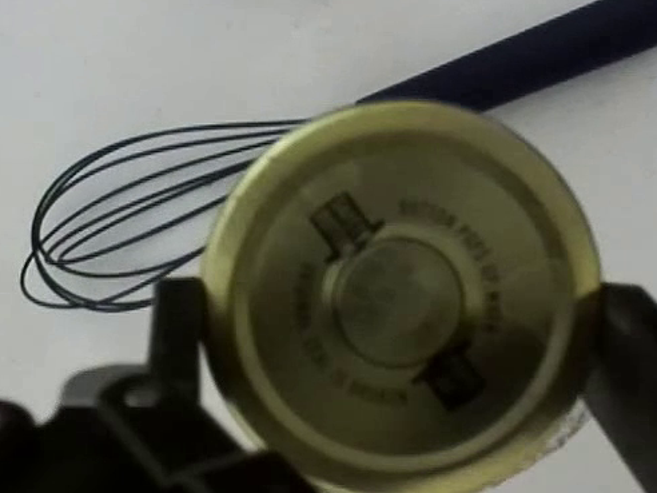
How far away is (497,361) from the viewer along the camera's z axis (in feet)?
0.526

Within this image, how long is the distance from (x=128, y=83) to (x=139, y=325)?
0.335 ft

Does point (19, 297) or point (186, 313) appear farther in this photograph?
point (19, 297)

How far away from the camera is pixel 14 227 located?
411 mm

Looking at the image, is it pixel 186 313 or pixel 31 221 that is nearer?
pixel 186 313

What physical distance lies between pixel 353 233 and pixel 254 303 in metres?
0.020

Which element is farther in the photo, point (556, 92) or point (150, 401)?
point (556, 92)

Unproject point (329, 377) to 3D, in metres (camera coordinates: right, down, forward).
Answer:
(0.000, 0.021, 0.160)

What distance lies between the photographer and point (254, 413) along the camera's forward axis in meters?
0.160

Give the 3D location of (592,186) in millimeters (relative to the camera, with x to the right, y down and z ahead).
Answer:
(100, -23, 388)

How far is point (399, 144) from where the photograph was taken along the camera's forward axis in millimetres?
160

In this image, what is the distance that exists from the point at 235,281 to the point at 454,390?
0.129 ft

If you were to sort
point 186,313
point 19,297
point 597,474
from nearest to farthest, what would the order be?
point 186,313, point 597,474, point 19,297

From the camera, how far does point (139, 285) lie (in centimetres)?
40.1

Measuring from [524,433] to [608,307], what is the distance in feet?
0.079

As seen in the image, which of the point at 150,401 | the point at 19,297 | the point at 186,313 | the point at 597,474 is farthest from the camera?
the point at 19,297

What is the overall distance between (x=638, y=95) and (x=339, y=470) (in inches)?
10.68

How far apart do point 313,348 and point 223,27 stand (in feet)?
0.885

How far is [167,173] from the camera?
0.405m

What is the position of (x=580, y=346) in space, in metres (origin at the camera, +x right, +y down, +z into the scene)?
(0.040, 0.016, 0.162)

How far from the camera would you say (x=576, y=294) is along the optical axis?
0.530 ft

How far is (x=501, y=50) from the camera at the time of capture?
1.246 ft

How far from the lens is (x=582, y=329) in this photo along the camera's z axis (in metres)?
0.162
